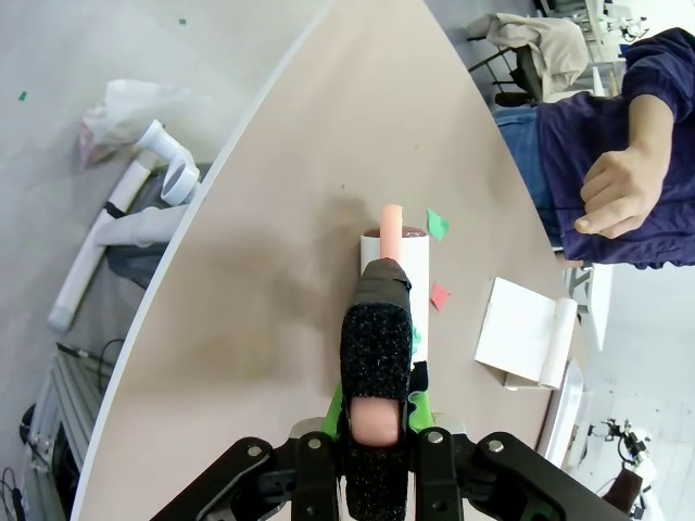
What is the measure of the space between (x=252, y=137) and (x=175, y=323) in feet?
0.354

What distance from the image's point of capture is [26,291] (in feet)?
2.225

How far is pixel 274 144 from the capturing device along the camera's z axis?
218 mm

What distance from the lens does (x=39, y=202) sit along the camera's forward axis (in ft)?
2.276

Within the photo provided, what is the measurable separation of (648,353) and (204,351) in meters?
2.882

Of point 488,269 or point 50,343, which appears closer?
point 488,269

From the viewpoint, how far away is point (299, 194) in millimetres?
234

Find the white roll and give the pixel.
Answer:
(420, 280)

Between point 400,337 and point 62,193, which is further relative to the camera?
point 62,193

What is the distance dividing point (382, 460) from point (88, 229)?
3.057 ft

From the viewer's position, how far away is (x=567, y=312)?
40.9cm

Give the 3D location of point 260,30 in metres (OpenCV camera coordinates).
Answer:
(-0.268, -0.804, 1.146)

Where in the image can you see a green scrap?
(437, 225)

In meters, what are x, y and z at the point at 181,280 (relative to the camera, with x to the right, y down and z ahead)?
(-0.076, 0.006, 0.179)

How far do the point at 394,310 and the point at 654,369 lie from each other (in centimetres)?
288.5

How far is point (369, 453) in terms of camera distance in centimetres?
9.7

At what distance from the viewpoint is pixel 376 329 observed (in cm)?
9.6

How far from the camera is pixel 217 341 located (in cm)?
19.6

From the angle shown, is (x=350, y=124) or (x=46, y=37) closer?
(x=350, y=124)
